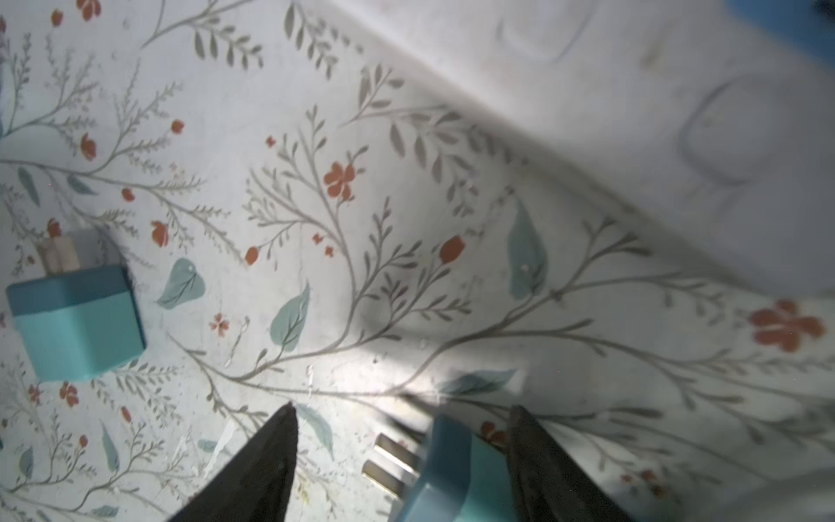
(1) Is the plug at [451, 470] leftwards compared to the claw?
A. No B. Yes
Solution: A. No
